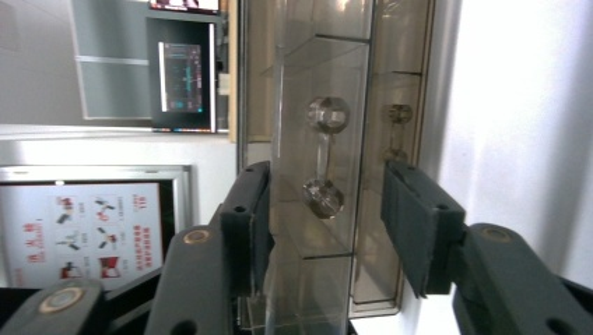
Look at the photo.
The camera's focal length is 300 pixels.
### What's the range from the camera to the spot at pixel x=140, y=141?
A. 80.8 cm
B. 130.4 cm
B

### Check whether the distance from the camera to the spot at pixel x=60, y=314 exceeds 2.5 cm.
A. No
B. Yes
B

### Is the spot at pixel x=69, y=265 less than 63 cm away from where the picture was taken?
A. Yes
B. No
B

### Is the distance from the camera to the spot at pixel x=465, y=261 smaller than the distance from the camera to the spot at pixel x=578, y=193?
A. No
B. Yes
B

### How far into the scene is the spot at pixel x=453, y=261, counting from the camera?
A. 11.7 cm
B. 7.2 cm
B

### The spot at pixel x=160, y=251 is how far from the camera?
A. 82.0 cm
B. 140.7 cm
B

